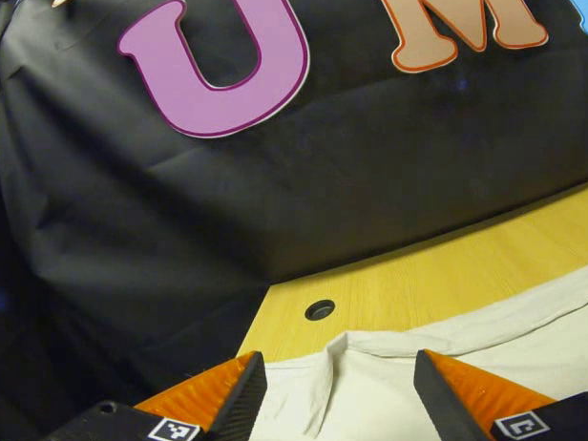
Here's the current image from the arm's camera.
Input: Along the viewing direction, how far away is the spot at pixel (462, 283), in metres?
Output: 0.375 metres.
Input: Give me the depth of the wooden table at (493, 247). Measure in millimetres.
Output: 413 millimetres from the camera.
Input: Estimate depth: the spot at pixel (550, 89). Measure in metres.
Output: It's roughly 0.328 metres from the lens.
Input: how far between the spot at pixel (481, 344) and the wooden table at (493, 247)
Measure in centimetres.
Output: ~24.0 centimetres
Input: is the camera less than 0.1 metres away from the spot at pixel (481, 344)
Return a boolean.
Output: False
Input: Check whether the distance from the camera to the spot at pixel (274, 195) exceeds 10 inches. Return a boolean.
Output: True
